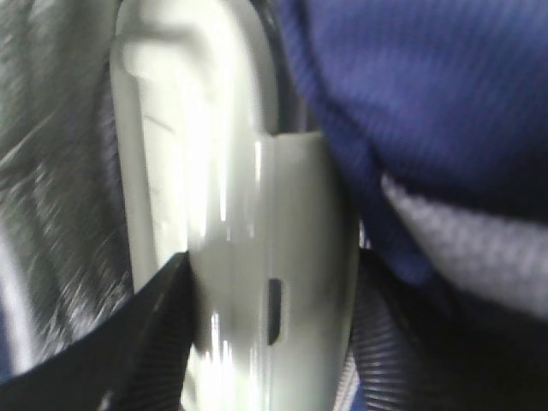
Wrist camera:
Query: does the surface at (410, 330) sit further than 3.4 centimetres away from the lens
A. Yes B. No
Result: A
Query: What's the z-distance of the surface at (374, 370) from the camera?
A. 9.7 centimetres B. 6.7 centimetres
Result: A
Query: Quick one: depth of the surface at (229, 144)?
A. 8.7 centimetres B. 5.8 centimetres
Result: A
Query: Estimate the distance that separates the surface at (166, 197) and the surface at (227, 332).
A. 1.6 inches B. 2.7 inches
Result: A
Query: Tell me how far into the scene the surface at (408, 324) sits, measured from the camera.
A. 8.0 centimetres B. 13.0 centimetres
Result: A
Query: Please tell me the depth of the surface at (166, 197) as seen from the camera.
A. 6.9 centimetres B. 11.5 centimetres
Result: B
